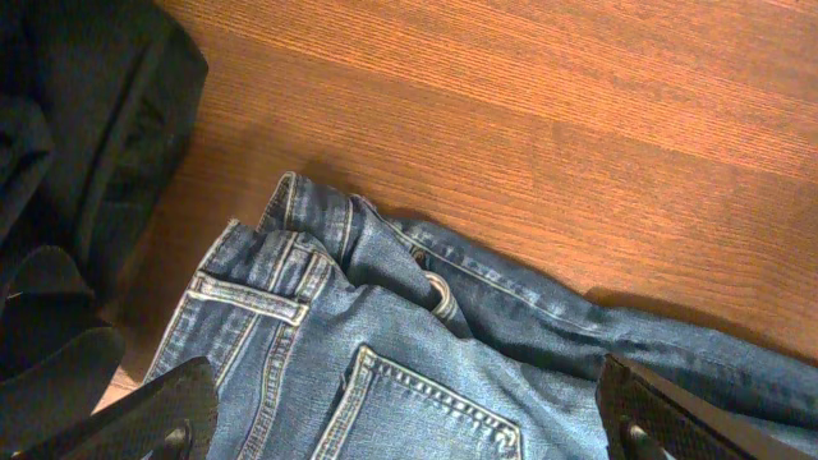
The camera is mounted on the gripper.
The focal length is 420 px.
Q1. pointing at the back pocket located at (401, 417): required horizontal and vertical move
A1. 8 mm to the left / 144 mm down.

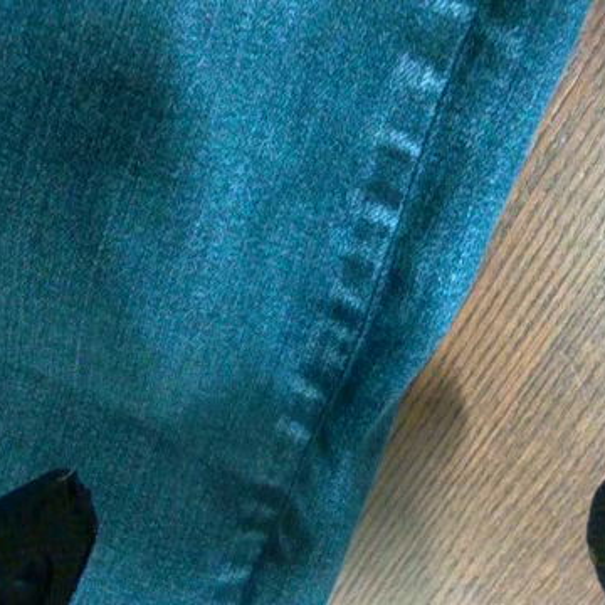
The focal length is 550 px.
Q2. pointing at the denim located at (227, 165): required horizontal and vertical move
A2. 26 mm to the left / 47 mm up.

